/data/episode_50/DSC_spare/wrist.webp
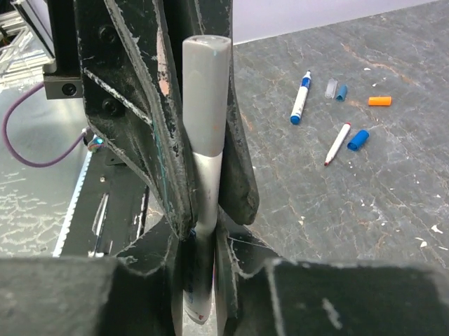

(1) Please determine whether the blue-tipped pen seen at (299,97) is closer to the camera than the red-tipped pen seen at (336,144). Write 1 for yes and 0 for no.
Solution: 0
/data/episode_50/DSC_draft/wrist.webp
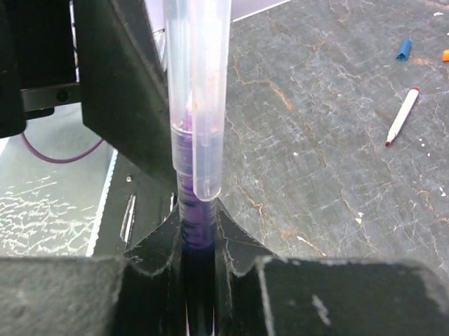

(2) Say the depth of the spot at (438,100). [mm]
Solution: ~357 mm
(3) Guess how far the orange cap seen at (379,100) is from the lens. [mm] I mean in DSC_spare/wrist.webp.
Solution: ~480 mm
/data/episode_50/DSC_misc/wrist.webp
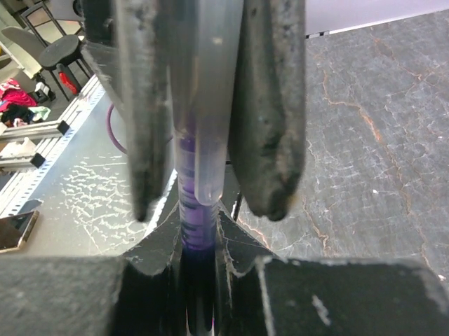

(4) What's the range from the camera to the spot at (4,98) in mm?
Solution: ~2738 mm
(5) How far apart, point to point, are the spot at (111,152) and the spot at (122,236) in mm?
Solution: ~218 mm
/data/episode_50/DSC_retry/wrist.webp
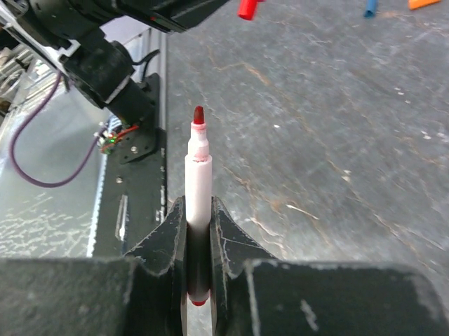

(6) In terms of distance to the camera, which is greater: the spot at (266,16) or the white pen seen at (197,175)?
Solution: The spot at (266,16)
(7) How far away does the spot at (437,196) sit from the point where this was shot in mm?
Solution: ~260 mm
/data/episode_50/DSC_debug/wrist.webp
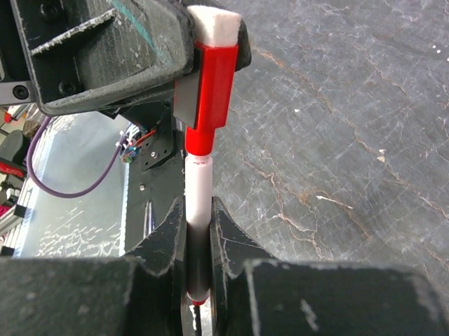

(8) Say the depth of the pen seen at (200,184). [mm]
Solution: ~100 mm
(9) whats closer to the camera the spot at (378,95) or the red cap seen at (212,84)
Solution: The red cap seen at (212,84)
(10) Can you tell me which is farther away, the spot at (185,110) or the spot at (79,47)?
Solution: The spot at (79,47)
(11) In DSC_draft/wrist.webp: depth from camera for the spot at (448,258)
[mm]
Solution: ~268 mm
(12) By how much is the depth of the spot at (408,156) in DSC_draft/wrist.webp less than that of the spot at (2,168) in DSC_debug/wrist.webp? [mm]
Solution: 403 mm
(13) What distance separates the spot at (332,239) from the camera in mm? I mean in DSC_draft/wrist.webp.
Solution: ~308 mm
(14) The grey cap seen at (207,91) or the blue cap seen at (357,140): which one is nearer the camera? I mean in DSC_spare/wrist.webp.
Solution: The grey cap
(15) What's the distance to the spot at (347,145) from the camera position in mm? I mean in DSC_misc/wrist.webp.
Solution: ~417 mm
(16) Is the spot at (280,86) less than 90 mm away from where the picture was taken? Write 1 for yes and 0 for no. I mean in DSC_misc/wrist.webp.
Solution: 1
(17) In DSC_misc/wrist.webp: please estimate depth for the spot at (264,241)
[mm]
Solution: ~366 mm
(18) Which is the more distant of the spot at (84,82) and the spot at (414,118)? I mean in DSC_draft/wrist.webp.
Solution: The spot at (414,118)
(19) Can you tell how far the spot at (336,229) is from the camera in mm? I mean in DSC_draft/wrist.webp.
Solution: ~312 mm
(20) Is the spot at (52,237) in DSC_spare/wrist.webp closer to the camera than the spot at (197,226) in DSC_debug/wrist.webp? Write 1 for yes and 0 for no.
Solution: 0
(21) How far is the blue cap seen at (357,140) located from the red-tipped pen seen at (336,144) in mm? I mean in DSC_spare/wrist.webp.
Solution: ~27 mm
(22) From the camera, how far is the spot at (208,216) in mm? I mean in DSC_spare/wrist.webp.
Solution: ~97 mm
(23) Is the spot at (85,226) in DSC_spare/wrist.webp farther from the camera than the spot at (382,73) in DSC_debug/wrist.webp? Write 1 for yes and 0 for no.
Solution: 1
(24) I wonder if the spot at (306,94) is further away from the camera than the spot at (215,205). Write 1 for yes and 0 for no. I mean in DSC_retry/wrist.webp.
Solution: 1
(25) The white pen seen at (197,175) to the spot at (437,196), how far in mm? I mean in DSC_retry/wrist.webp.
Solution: ~245 mm
